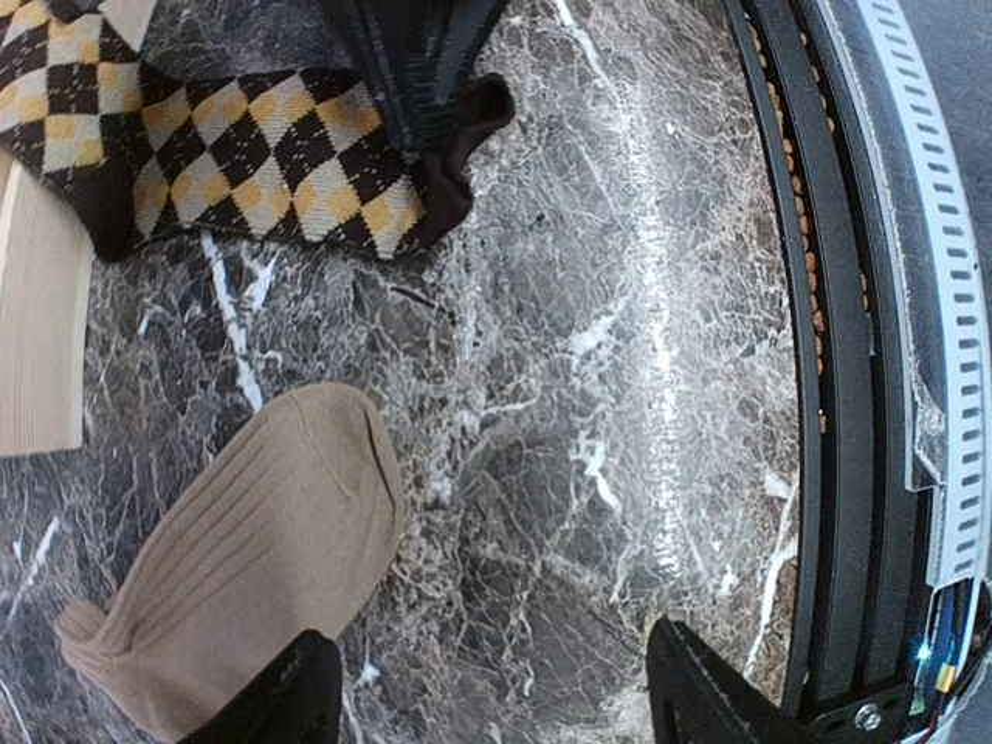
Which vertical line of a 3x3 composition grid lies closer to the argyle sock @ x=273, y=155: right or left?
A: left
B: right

A

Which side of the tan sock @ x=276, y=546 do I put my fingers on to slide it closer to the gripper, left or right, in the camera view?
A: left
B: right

A

